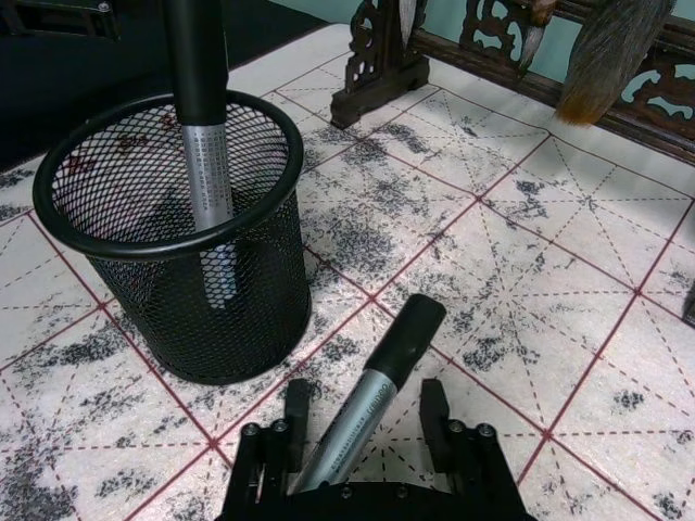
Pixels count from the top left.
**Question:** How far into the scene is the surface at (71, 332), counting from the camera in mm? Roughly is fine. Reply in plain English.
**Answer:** From where the picture was taken, the surface at (71, 332) is about 207 mm away.

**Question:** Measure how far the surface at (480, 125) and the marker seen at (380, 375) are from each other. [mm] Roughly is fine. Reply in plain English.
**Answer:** Between the surface at (480, 125) and the marker seen at (380, 375), the distance is 227 mm.

